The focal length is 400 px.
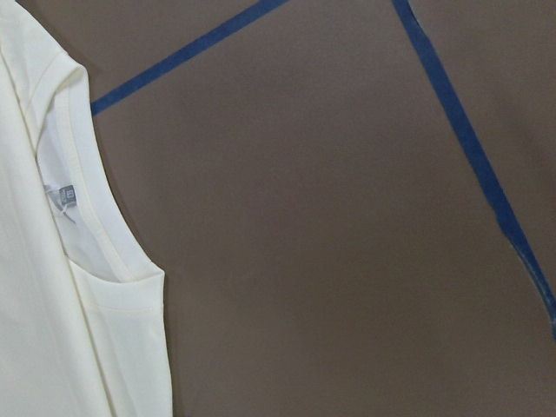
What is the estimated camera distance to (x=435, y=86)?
0.24m

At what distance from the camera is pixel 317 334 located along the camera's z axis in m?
0.26

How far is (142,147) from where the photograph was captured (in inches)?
11.36

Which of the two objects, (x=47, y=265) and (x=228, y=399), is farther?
(x=47, y=265)

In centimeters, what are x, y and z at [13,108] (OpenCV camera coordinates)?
(-20.7, -7.7, 31.3)

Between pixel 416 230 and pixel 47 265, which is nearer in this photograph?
pixel 416 230

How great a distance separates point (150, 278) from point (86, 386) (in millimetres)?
97

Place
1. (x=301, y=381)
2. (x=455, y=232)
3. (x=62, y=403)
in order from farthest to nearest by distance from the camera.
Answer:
(x=62, y=403), (x=301, y=381), (x=455, y=232)

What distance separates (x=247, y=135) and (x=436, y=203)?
12.7cm

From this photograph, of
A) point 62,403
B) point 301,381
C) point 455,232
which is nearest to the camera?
point 455,232

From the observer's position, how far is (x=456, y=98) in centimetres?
23.6

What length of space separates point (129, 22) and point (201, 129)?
0.332ft

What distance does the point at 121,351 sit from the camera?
0.29m

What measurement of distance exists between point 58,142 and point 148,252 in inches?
4.38

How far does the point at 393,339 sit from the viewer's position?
0.24 m

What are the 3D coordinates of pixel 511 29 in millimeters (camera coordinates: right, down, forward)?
(133, -101, 228)

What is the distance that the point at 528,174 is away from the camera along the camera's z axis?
225 millimetres

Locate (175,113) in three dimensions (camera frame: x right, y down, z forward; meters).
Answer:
(-0.073, -0.066, 0.283)

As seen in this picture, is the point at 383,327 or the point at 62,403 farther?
the point at 62,403

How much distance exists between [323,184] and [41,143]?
219mm

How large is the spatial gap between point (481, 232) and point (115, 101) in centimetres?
26.2

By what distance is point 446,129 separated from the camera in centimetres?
23.7

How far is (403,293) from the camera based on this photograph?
0.794 feet
